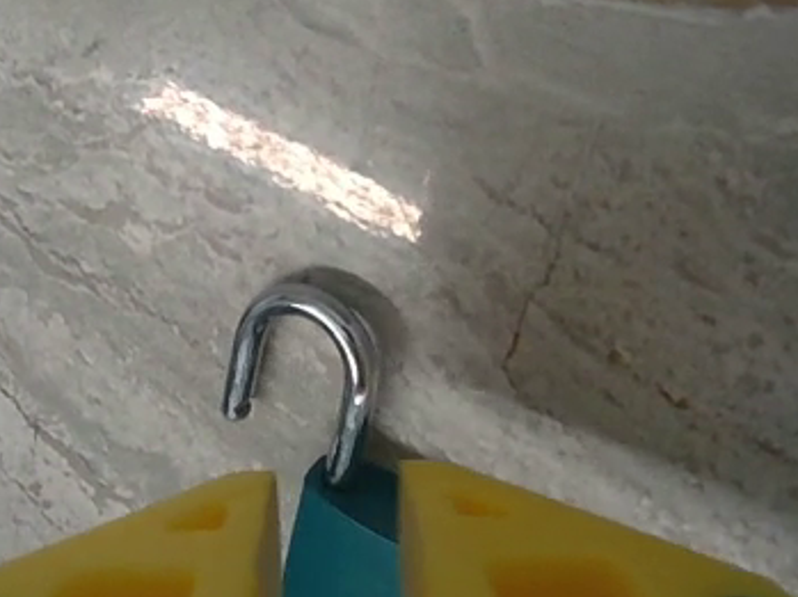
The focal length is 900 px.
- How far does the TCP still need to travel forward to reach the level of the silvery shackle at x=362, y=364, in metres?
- 0.020 metres.
